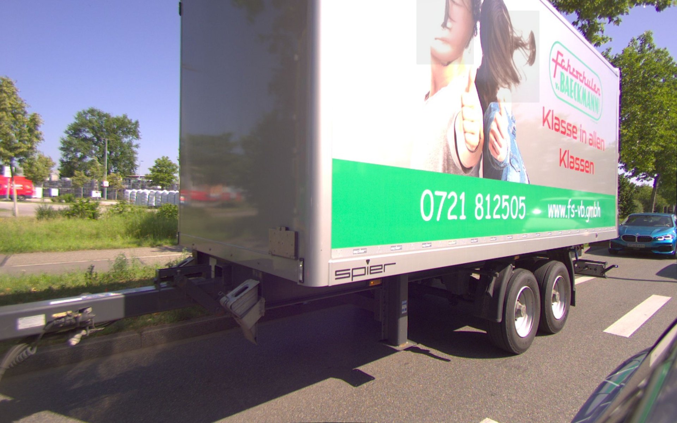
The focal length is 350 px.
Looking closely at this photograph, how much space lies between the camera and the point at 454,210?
2.65 meters

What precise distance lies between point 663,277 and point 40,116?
75.0ft

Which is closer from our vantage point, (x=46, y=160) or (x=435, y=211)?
(x=435, y=211)

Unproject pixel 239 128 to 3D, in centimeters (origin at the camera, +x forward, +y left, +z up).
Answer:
(273, 74, 59)

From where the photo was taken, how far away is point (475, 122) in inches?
112

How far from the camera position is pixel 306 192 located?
2.01 m

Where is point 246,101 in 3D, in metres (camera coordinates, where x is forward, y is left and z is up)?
(2.68, 0.67, 0.78)

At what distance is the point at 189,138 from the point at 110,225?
32.7 ft

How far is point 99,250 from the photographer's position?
9.87 meters

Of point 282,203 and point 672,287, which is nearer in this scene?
point 282,203

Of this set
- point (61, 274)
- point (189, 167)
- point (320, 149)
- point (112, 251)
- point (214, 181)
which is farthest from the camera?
point (112, 251)

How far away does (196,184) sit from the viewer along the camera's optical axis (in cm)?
356

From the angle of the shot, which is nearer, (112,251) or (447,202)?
(447,202)

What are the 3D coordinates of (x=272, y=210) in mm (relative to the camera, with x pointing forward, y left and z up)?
(2311, 410, -17)

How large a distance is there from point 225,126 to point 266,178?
34.7 inches

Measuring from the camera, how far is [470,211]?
2833 millimetres

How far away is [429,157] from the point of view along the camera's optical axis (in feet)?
8.27

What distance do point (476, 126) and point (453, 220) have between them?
808 millimetres

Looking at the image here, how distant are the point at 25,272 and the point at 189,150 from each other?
16.3 ft

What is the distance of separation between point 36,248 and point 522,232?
11426 mm

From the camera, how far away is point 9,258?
26.9 ft

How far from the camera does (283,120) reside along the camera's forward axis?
223 cm

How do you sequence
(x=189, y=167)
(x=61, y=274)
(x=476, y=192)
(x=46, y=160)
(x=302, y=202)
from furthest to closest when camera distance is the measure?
1. (x=46, y=160)
2. (x=61, y=274)
3. (x=189, y=167)
4. (x=476, y=192)
5. (x=302, y=202)
